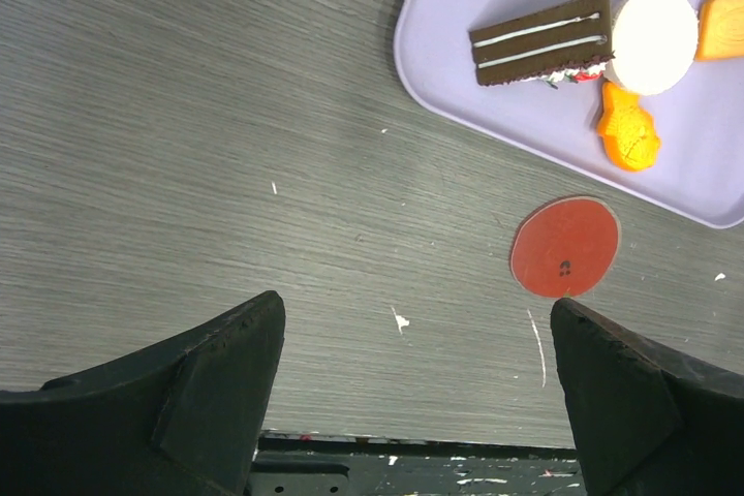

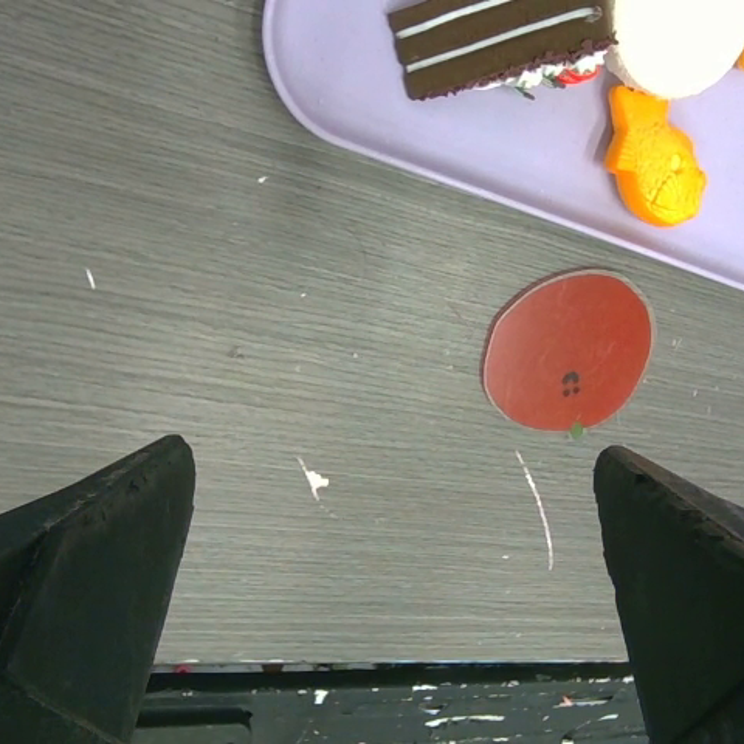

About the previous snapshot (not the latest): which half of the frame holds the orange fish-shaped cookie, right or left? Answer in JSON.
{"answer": "right"}

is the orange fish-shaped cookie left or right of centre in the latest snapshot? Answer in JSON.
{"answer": "right"}

